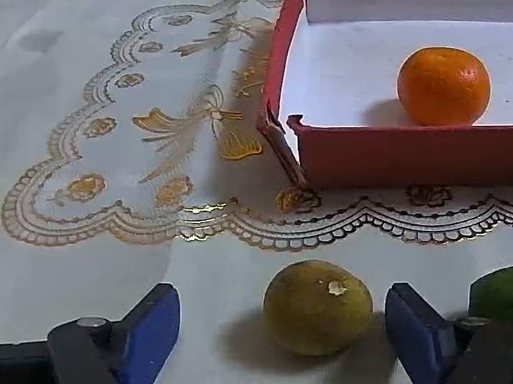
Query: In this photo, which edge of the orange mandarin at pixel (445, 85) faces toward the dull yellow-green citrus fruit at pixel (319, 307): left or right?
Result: left
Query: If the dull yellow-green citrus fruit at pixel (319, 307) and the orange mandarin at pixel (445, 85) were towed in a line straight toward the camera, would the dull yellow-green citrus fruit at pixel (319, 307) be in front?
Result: yes
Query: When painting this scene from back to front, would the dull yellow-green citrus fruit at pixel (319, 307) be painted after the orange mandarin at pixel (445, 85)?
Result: yes
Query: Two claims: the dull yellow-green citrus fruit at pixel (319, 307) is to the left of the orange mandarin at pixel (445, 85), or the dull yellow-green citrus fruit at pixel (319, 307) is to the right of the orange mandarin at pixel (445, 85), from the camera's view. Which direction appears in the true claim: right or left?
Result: left
